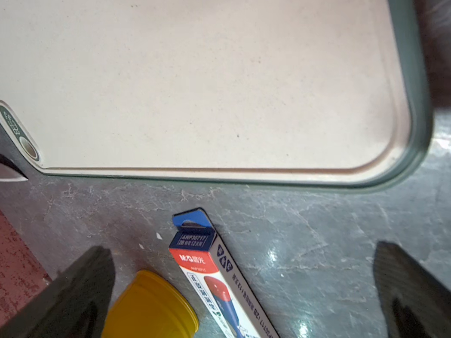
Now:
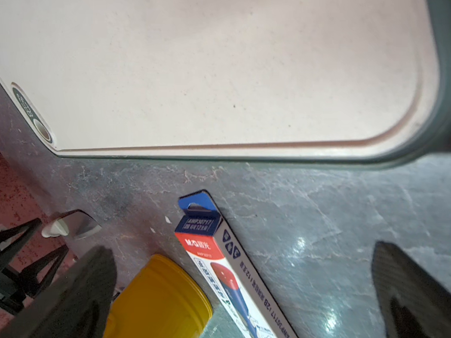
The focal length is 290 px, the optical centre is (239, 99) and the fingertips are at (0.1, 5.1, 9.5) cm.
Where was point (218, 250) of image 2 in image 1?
[212, 264]
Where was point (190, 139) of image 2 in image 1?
[191, 162]
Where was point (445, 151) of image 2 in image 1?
[413, 178]
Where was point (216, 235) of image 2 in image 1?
[212, 250]
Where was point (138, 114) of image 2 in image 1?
[140, 138]
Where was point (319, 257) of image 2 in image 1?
[307, 268]
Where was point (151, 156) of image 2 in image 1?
[149, 176]
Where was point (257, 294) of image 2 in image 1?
[247, 304]
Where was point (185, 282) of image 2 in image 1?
[173, 297]
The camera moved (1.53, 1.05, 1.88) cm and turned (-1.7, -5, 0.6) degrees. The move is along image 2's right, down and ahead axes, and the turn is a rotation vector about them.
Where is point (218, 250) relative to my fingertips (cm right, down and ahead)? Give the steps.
Match in image 1: (212, 264)
Lens distortion: small
With the camera's turn undone = (212, 264) rotated by (1.7, 5, -0.6) degrees = (239, 252)
Parallax in x = 239 − 218 = 21 px
Pixels from centre = 239 − 239 = 0 px
Depth = (focal length × move right − pixels from centre × move ahead) / parallax = (290 × 1.53 − 0 × 1.88) / 21 = (443.7 − 0) / 21 = 443.7 / 21 = 21.1 cm
Right of the camera ≈ -1.5 cm
Down from the camera ≈ 10.3 cm
From the fingertips = (right, down, depth) − fingertips = (-1.5, 10.3, 21.1) − (0.1, 5.1, 9.5) = (-1.6, 5.2, 11.6) cm
Would the fingertips close on that exact spot? no
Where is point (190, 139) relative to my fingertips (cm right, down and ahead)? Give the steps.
Match in image 1: (191, 162)
Lens distortion: small
With the camera's turn undone = (191, 162) rotated by (1.7, 5, -0.6) degrees = (218, 153)
Parallax in x = 218 − 190 = 28 px
Pixels from centre = 218 − 239 = -21 px
Depth = (focal length × move right − pixels from centre × move ahead) / parallax = (290 × 1.53 − (-21) × 1.88) / 28 = (443.7 − (-39.48)) / 28 = 483.18 / 28 = 17.3 cm
Right of the camera ≈ -2.9 cm
Down from the camera ≈ 2.2 cm
From the fingertips = (right, down, depth) − fingertips = (-2.9, 2.2, 17.3) − (0.1, 5.1, 9.5) = (-3.0, -2.9, 7.8) cm
Would the fingertips close on that exact spot? no
